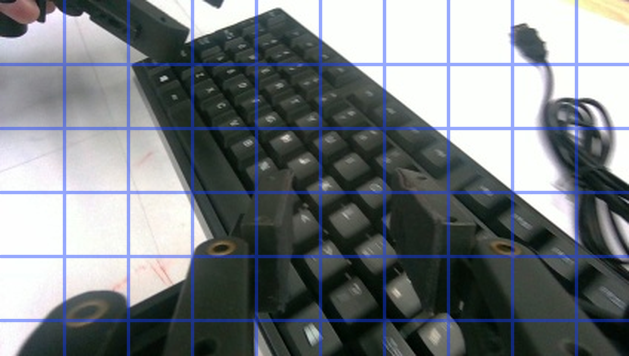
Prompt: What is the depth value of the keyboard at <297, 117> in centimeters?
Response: 18.5 cm.

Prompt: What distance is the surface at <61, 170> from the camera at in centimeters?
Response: 19.3 cm.

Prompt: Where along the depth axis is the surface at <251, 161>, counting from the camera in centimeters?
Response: 16.8 cm.

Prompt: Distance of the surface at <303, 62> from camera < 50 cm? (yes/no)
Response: Yes.

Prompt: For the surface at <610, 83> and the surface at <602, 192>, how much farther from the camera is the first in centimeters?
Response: 6.7 cm.

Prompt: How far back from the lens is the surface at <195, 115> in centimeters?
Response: 19.1 cm.

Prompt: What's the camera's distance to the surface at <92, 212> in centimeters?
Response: 17.4 cm.

